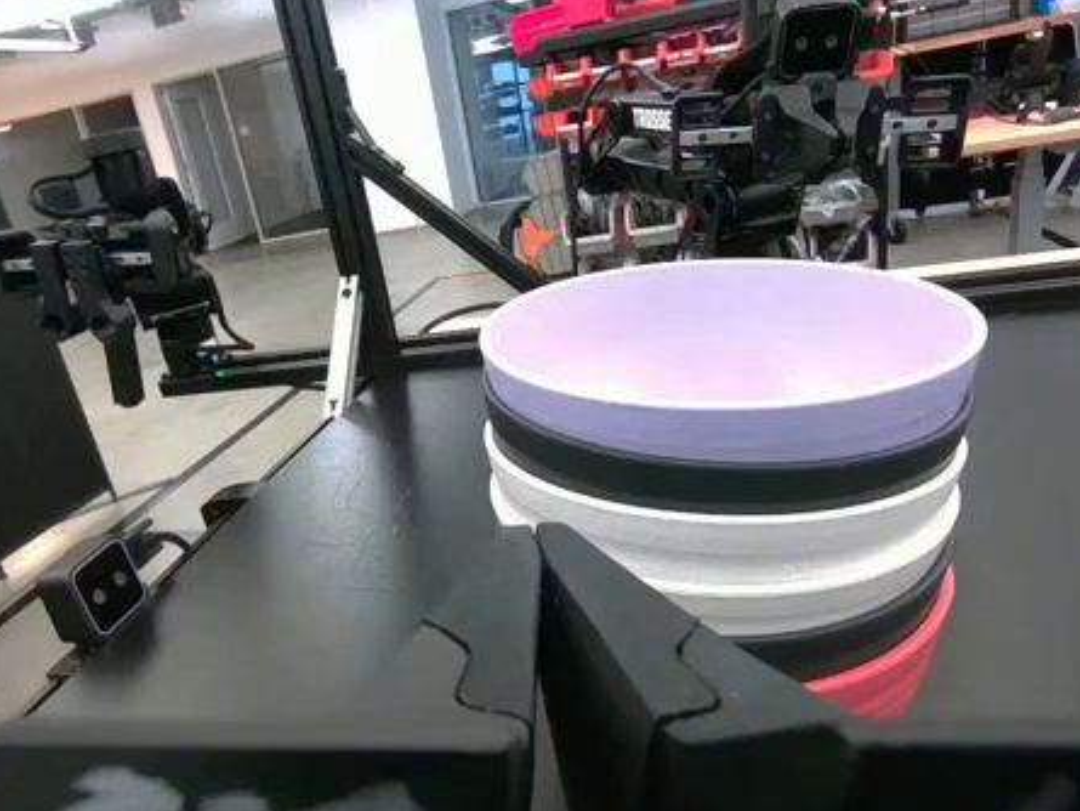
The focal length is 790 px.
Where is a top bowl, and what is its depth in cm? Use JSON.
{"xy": [739, 360], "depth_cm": 29.5}
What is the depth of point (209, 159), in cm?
493.2
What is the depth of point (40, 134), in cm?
465.3
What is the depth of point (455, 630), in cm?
7.2
